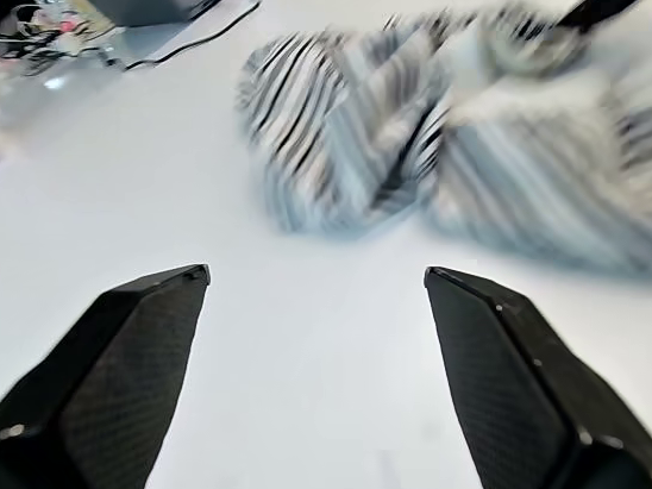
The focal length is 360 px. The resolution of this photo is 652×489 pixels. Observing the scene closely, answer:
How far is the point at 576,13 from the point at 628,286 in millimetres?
191

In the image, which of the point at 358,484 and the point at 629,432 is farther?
the point at 358,484

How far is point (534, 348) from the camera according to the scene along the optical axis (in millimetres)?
59

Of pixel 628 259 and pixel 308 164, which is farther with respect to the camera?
pixel 308 164

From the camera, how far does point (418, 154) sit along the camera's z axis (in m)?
0.222

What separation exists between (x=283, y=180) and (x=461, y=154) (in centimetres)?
11.2

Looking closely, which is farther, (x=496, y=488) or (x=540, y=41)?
(x=540, y=41)

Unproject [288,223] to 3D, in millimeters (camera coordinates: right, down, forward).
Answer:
(-26, -15, 252)

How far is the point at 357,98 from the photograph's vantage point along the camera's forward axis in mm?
230

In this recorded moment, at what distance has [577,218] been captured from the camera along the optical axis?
0.570 feet

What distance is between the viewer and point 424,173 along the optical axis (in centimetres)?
22.3

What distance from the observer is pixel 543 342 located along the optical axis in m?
0.060

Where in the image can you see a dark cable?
[208, 39]

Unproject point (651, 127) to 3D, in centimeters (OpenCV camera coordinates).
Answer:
(17.8, -6.4, 19.8)

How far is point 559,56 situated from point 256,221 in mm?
235

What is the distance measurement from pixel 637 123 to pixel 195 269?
246mm

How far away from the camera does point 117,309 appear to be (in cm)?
6.6

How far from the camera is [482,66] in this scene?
0.815ft
